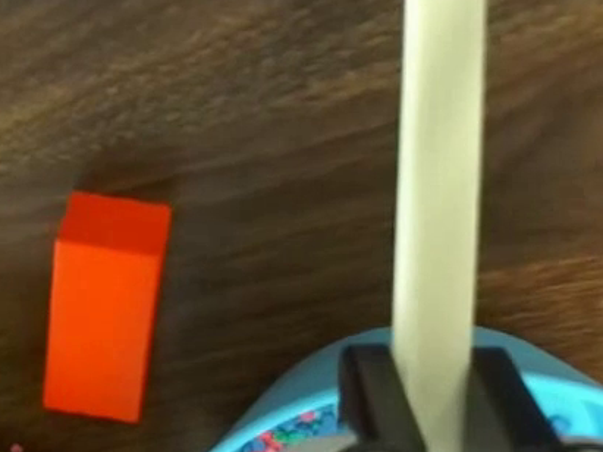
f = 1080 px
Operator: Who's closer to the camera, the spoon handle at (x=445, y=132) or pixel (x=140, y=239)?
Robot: The spoon handle at (x=445, y=132).
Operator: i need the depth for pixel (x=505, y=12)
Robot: About 288 mm.
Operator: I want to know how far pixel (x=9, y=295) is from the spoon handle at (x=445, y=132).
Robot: About 208 mm.
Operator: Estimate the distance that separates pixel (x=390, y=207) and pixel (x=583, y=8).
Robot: About 75 mm.
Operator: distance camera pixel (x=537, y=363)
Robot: About 289 mm.
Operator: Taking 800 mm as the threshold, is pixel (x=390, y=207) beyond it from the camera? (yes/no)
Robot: No.
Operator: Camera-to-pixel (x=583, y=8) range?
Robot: About 288 mm.
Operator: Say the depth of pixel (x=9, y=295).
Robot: About 330 mm.
